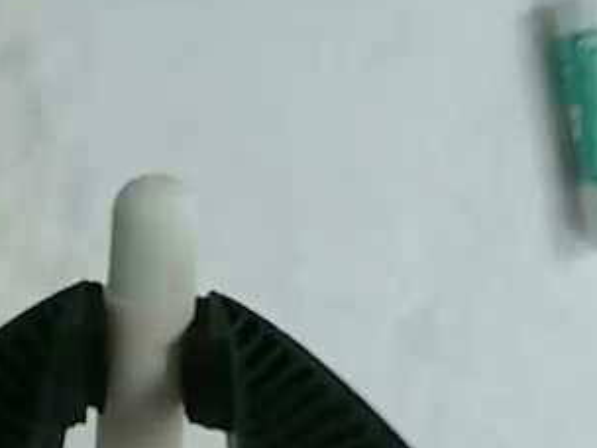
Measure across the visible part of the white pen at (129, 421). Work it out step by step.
Real size ≈ 1.3 cm
Edge pixels: (100, 420), (180, 425)
Apparent size = sqrt((180 - 100)^2 + (425 - 420)^2) = 80 px
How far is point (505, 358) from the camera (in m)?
0.28
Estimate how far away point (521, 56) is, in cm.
28.1
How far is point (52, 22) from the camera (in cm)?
26.5
